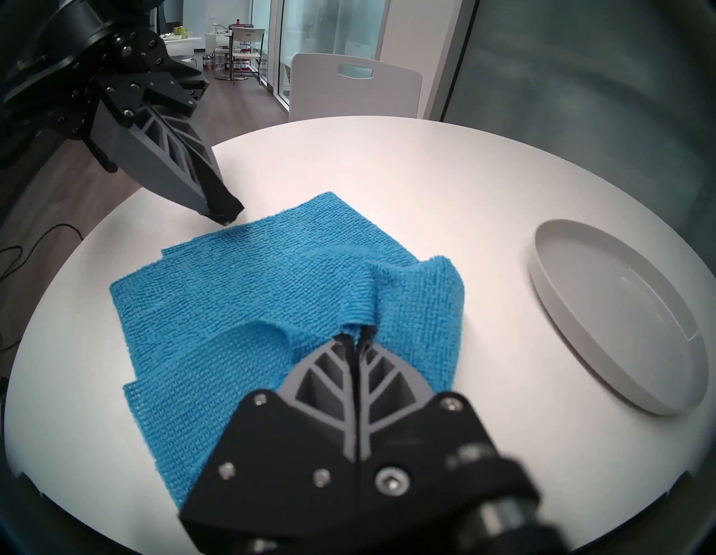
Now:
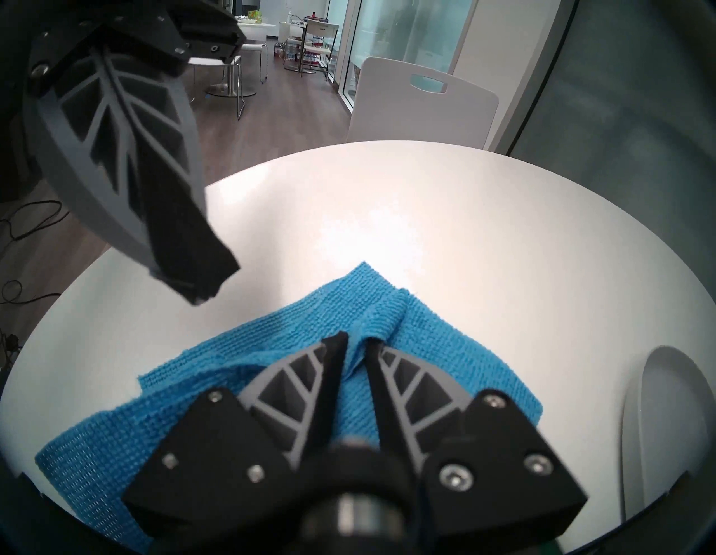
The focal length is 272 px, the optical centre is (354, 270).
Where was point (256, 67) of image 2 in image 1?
hidden
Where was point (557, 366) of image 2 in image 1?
[468, 240]
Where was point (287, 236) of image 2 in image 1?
[253, 185]
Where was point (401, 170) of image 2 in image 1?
[336, 138]
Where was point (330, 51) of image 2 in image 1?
[259, 55]
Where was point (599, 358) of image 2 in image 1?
[506, 236]
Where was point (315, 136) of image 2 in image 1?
hidden
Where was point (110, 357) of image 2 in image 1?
[139, 265]
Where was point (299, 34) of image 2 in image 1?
[226, 43]
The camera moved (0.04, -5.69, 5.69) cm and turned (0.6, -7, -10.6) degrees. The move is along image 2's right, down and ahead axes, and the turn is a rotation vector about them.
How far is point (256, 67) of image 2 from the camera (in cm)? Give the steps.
Match in image 1: hidden, so can't triangulate
Depth by eye ~ 353.0 cm
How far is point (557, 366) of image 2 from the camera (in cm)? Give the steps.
Match in image 1: (468, 240)
Lens distortion: too large to triangulate
Depth by eye ~ 13.9 cm
